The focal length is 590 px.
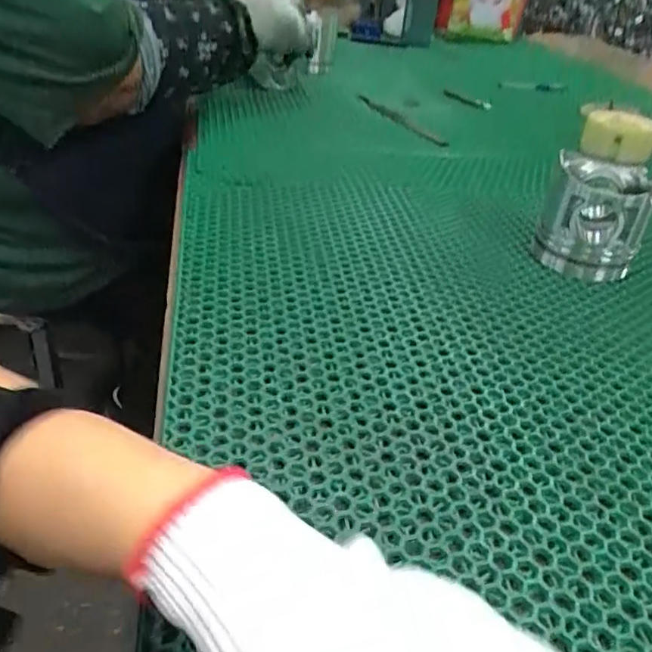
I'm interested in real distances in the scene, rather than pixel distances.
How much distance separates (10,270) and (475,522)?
2.652 feet

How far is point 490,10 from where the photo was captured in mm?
1504

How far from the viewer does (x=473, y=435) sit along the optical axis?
35.3 centimetres

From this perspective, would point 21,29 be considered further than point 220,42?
No

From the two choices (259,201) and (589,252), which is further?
(259,201)

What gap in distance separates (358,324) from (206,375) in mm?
124

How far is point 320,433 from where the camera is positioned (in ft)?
1.14

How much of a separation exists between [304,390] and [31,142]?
57.5 cm

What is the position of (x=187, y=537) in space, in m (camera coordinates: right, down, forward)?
(-0.046, 0.070, 0.192)

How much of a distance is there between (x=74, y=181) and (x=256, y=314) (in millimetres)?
455

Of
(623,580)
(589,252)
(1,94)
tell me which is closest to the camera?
(623,580)

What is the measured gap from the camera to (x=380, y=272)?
0.51 m

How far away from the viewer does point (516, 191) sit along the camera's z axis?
0.69 metres

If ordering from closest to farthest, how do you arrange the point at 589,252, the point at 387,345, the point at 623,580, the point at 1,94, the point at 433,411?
the point at 623,580
the point at 433,411
the point at 387,345
the point at 589,252
the point at 1,94

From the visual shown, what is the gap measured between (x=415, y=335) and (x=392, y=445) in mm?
114

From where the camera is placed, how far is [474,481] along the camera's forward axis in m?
0.32

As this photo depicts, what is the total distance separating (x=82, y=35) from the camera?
0.66 m

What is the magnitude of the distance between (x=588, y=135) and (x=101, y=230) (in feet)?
2.25

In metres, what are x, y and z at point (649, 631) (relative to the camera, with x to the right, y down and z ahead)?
(0.147, 0.138, 0.258)

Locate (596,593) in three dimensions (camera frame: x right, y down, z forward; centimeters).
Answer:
(12.9, 12.7, 27.2)

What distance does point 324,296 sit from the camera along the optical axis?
0.48 meters

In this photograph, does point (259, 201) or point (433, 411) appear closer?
point (433, 411)

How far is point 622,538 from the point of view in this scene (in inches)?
11.74
